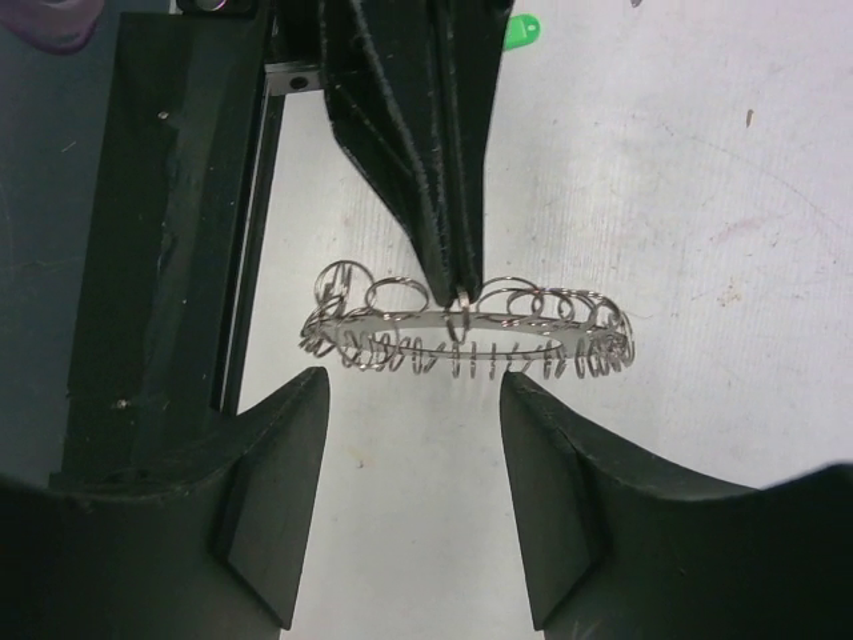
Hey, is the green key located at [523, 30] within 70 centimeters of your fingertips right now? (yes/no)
Yes
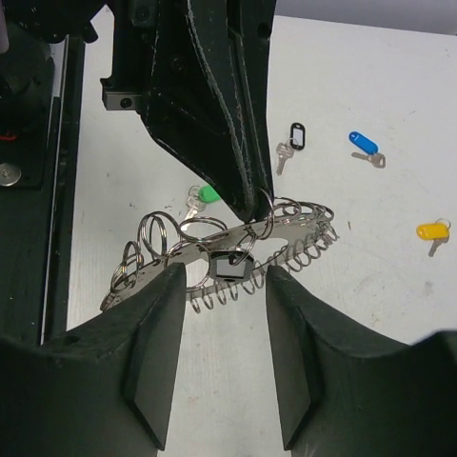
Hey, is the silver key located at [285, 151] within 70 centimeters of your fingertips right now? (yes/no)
Yes
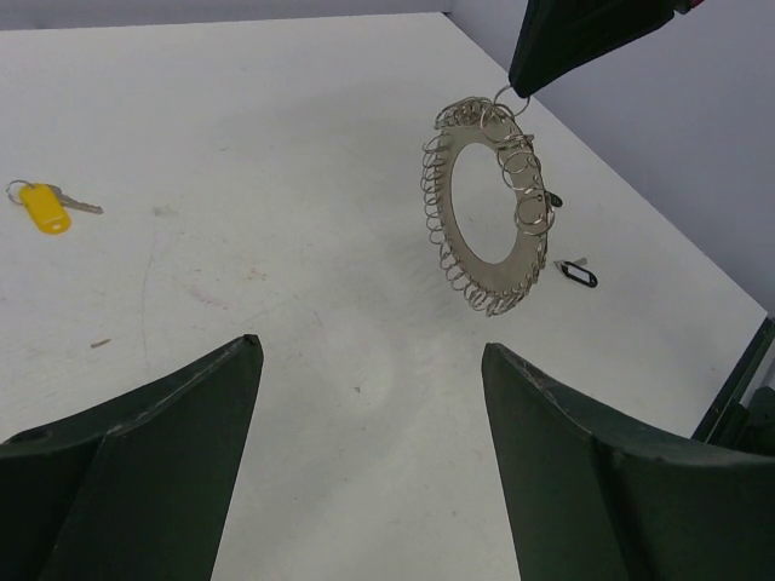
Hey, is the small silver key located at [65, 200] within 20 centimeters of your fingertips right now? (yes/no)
No
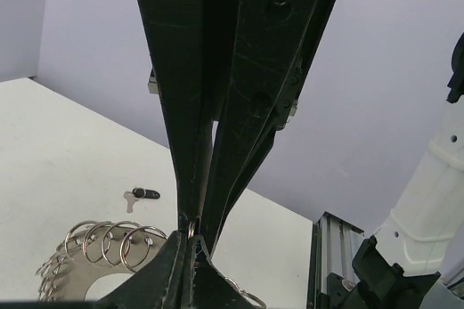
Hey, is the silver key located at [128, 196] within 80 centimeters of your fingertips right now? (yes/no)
Yes
